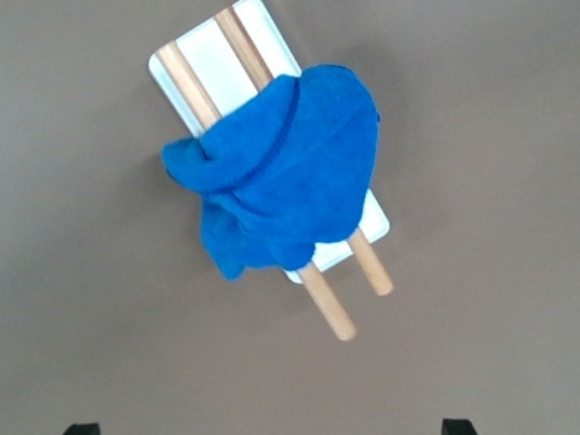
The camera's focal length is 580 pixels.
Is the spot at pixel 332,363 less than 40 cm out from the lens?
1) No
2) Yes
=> 1) No
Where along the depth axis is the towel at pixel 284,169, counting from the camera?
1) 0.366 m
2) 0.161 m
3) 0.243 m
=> 1) 0.366 m
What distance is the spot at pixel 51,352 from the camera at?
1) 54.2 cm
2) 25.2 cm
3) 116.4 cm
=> 1) 54.2 cm
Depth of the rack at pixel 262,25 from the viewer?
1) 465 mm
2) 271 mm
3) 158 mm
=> 1) 465 mm
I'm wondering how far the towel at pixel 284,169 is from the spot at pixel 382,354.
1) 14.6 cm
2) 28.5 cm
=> 2) 28.5 cm
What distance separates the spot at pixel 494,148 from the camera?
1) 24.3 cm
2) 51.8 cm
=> 2) 51.8 cm
